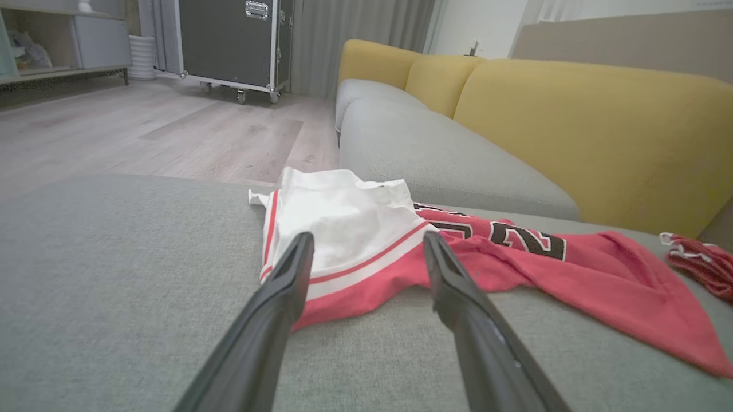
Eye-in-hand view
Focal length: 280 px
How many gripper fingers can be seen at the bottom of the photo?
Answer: There are two gripper fingers.
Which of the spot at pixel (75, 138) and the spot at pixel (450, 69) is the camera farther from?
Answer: the spot at pixel (450, 69)
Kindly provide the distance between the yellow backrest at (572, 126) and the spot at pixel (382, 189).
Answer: 0.83 metres
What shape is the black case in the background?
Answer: Rectangular and boxy
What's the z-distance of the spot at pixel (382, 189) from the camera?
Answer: 0.24 metres
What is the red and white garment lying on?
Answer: A grey cushioned surface
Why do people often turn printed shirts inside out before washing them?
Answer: It helps protect the print from rubbing and fading.
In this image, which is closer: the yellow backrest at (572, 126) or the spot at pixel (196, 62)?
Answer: the yellow backrest at (572, 126)
